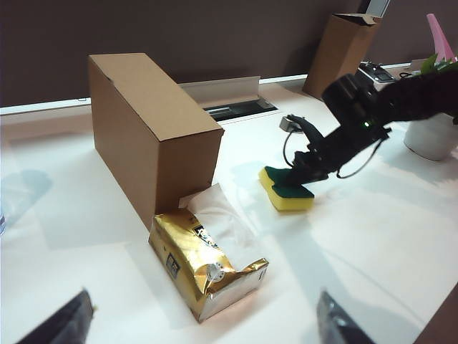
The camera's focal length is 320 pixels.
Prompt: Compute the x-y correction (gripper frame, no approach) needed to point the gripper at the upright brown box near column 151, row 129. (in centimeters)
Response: left 9.1 centimeters, down 5.9 centimeters

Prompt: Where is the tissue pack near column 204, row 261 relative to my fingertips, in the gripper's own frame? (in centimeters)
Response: left 3.0 centimeters, down 20.0 centimeters, forward 22.1 centimeters

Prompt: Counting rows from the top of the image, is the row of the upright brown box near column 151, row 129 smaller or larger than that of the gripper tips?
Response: smaller

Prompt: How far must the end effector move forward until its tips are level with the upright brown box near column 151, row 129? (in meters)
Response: ~0.290 meters

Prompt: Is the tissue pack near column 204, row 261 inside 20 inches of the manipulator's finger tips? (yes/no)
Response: yes

